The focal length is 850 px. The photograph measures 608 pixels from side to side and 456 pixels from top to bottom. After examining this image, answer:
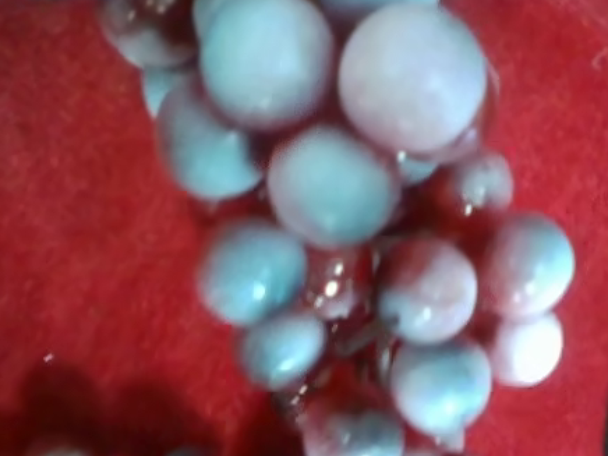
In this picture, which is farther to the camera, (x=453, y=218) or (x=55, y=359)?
(x=55, y=359)

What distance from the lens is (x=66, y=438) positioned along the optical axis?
19.3cm

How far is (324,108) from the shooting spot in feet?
0.374

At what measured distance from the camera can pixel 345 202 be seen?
0.373 ft

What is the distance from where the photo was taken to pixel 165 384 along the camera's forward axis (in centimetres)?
20.8

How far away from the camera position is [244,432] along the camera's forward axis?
0.215m

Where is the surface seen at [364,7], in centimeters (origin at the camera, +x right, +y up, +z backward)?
(0.8, 2.9, -11.3)

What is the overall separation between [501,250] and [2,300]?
11.4cm

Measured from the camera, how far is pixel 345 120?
11.4 centimetres

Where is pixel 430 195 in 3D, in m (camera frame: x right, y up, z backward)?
(0.023, 0.006, -0.158)

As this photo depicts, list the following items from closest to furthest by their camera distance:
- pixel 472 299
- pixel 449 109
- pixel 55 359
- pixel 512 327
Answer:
pixel 449 109, pixel 472 299, pixel 512 327, pixel 55 359

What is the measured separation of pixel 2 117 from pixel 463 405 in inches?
4.34

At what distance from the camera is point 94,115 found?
0.598 feet

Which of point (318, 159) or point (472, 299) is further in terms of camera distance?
point (472, 299)

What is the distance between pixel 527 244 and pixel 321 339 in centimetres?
4.1

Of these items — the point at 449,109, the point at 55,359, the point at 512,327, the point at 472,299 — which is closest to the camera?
the point at 449,109

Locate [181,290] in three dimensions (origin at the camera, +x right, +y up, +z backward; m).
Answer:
(-0.028, -0.015, -0.199)

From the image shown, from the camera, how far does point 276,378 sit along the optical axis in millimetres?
157

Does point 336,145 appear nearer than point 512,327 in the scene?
Yes

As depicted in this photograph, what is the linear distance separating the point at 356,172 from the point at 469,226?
0.160ft

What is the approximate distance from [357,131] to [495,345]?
0.078m

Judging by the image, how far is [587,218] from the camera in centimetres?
19.9

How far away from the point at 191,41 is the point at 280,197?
0.117 feet
